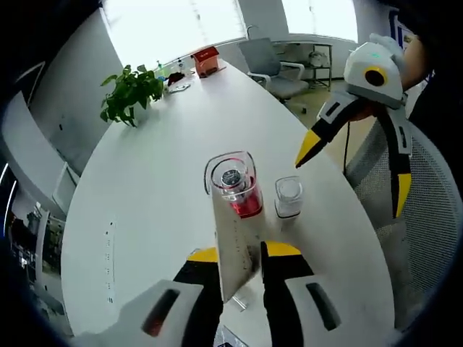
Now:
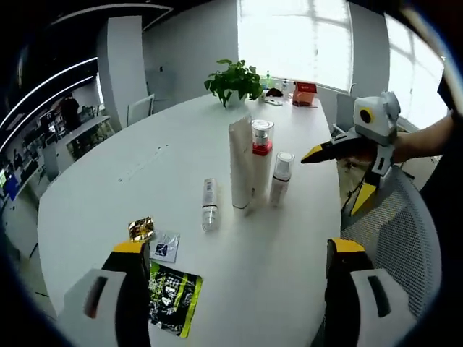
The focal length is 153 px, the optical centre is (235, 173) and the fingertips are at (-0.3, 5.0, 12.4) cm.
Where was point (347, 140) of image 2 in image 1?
[344, 109]
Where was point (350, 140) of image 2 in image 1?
[347, 108]
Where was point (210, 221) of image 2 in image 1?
[242, 304]
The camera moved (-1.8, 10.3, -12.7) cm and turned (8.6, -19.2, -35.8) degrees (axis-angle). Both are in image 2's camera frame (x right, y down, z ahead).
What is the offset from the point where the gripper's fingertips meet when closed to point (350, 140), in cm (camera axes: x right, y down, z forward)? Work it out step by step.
In image 1: (347, 108)
Lens distortion: too large to triangulate
Depth: about 20.6 cm
Right of the camera: about 20.1 cm
Down from the camera: about -5.7 cm
From the fingertips = (right, down, depth) - fingertips = (20.1, -5.7, 20.6) - (-0.3, 5.0, 12.4) = (20.4, -10.7, 8.2) cm
Between the fingers? no
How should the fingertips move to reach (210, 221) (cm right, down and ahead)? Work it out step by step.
In image 1: (242, 304)
Lens distortion: too large to triangulate
Depth: about 26.1 cm
Right of the camera: about -4.3 cm
Down from the camera: about 8.6 cm
From the fingertips = (right, down, depth) - fingertips = (-4.3, 8.6, 26.1) - (-0.3, 5.0, 12.4) = (-4.0, 3.6, 13.7) cm
Between the fingers? no
